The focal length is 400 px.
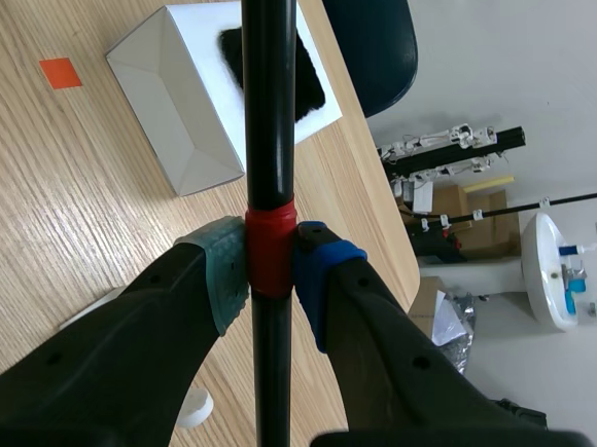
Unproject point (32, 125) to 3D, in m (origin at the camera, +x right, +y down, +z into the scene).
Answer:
(-0.163, -0.060, 0.247)

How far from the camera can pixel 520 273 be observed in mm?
2043

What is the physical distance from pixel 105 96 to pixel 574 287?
236.1cm

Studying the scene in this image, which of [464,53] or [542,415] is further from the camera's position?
[542,415]

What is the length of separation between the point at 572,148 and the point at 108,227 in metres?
2.12

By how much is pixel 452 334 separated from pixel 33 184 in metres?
2.09

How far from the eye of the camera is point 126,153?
292 millimetres

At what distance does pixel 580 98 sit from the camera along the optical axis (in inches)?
60.95

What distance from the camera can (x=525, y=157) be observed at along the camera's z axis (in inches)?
76.71

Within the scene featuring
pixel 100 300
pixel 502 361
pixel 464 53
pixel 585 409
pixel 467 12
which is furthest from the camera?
pixel 502 361

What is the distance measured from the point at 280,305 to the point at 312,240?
0.087ft

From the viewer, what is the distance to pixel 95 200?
27.1 centimetres

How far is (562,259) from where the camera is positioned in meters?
2.07

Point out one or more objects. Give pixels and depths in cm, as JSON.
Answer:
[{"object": "rod", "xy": [270, 103], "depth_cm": 9.6}]

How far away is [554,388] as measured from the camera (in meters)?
1.97

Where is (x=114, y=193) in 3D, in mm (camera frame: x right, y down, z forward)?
(-128, -21, 282)

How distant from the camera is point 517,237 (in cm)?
212.8

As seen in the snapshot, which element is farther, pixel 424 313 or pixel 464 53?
pixel 424 313
